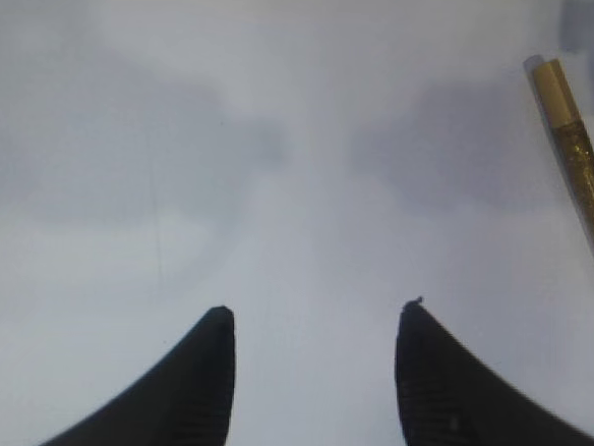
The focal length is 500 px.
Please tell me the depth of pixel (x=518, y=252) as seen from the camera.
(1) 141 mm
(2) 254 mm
(2)

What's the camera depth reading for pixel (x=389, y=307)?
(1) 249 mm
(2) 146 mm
(1)

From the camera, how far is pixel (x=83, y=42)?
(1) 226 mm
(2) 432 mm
(1)

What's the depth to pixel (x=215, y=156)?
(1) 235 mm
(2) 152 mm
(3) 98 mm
(1)

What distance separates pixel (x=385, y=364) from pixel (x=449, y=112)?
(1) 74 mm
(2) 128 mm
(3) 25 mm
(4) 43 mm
(2)

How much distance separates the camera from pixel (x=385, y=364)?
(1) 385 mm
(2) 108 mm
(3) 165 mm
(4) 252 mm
(4)

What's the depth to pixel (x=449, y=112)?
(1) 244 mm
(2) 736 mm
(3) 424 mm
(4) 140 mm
(1)

